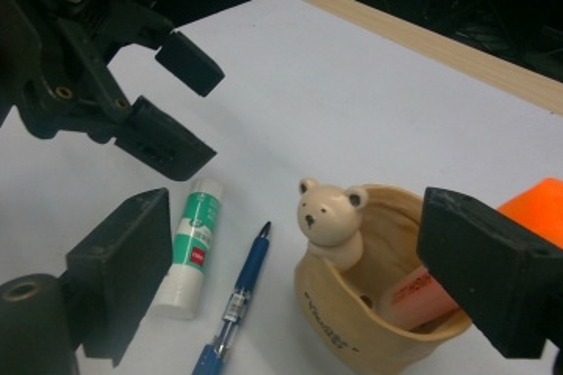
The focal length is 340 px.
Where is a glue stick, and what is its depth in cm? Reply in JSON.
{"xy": [177, 294], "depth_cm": 19.5}
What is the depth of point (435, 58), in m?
0.42
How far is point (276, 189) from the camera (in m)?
0.27
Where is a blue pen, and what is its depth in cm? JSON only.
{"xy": [211, 357], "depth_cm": 18.7}
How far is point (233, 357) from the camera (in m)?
0.20
